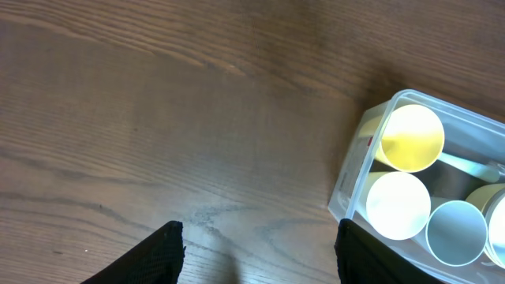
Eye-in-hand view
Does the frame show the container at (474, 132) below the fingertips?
Nope.
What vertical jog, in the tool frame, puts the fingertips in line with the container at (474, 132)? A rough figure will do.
It's 0.06 m down.
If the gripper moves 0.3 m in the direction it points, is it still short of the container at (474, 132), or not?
Nope
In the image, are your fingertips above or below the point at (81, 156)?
In the image, the fingertips are below the point at (81, 156).
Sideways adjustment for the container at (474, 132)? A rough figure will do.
0.28 m to the right, approximately.
